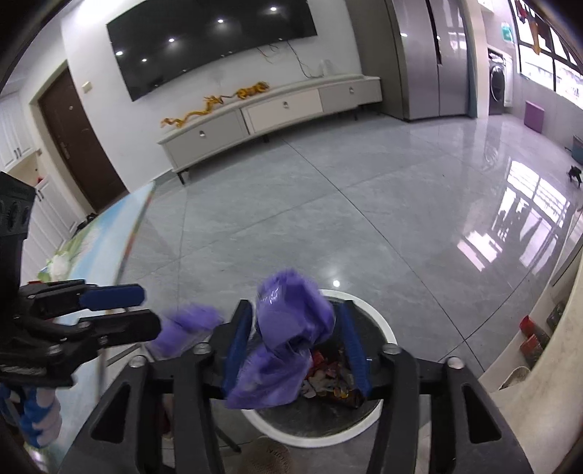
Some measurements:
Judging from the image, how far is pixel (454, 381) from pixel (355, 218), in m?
0.82

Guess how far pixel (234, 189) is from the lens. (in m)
1.24

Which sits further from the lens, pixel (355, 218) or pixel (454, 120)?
pixel (454, 120)

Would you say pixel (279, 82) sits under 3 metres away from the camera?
yes

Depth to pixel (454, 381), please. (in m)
0.05

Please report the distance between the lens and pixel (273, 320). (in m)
0.11

